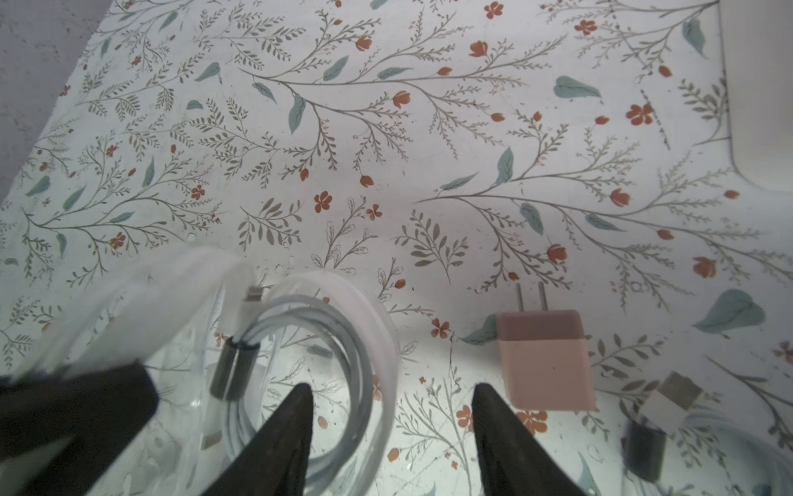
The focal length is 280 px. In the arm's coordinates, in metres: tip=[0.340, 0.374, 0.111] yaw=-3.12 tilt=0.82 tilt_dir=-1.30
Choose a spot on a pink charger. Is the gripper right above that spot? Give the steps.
Pink charger: at (546, 369)
Where the gripper would land: (430, 375)
Error right in the image ≈ 0.065 m
Error up in the image ≈ 0.007 m
Image right, in the arm's axes = (cos(yaw), sin(yaw)) = (cos(-3.12), sin(-3.12)) = (-1.000, -0.022)
Image up, in the arm's axes = (-sin(yaw), cos(yaw)) = (0.022, -1.000)
Move = error right × image right + error up × image up = 0.065 × (-1.000, -0.022) + 0.007 × (0.022, -1.000) = (-0.065, -0.008) m
Target = tip + move = (0.340, 0.374) + (-0.065, -0.008) = (0.275, 0.366) m
Length of the move = √((-0.065)² + (-0.008)²) = 0.065 m
Lined up (within 0.02 m)? 0.065 ≥ 0.02, so no
